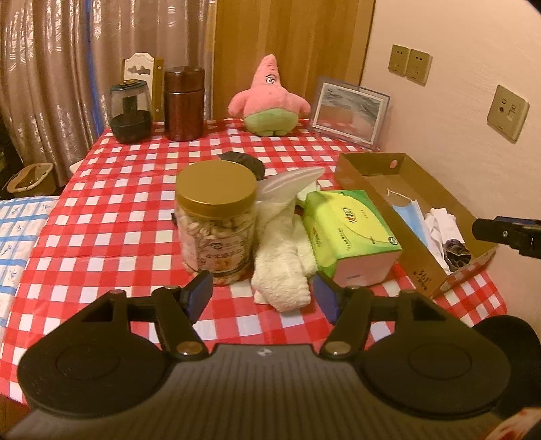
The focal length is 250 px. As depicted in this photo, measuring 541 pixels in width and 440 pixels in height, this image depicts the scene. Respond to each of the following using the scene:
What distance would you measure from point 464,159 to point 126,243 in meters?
0.685

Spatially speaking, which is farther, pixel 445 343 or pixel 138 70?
pixel 138 70

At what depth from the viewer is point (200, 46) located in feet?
4.135

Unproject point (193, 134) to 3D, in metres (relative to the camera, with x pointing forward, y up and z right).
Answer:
(0.646, 0.217, -0.191)

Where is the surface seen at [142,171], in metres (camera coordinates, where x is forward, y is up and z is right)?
(0.515, 0.095, -0.273)

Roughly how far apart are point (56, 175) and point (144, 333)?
2004 mm

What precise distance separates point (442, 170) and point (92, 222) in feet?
2.476

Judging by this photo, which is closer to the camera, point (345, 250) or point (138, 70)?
point (345, 250)

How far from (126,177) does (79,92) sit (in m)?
1.337

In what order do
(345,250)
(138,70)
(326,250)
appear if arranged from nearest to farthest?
(345,250) → (326,250) → (138,70)

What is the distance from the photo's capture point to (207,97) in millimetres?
754

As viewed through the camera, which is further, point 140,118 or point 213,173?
point 140,118

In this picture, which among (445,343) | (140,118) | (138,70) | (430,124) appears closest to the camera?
(445,343)

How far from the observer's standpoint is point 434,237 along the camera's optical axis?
380mm

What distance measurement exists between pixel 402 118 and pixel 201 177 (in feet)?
2.013

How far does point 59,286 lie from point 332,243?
0.395 m

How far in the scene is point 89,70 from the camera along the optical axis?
3.719 ft

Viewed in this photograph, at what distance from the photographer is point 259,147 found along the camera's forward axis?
25.01 inches

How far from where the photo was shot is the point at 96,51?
3.495 ft

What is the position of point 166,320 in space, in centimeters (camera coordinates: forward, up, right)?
(7.2, -3.4, -3.1)

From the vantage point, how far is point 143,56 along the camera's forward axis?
3.117 feet

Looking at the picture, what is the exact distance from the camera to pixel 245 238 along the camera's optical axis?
0.300m

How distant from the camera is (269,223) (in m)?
0.342
